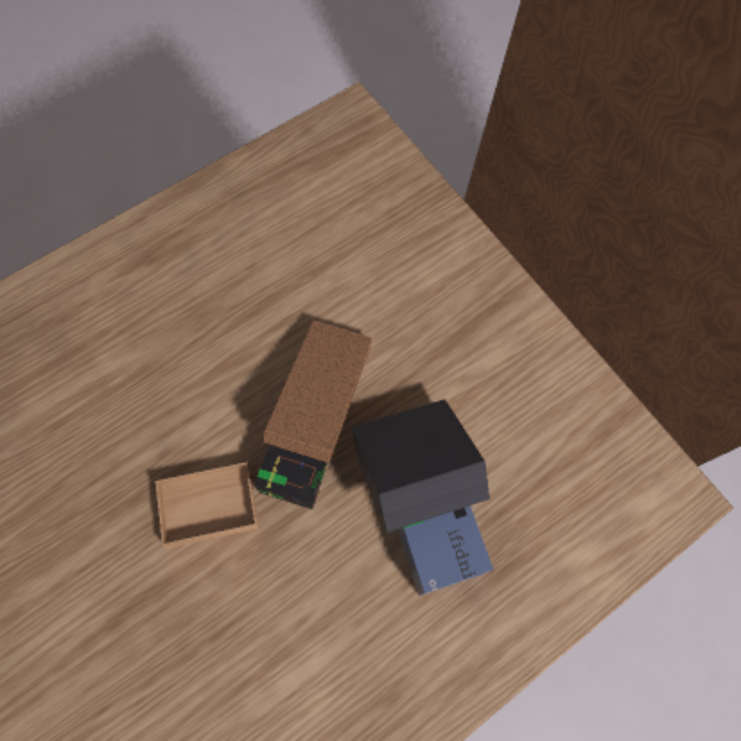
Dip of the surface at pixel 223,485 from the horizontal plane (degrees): 1 deg
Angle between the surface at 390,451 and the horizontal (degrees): 39 deg
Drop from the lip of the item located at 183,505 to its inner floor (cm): 1.6 centimetres
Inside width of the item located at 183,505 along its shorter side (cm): 5.1 centimetres
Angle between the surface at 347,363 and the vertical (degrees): 72 deg
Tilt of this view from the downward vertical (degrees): 19 deg
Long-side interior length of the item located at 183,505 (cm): 7.5 centimetres
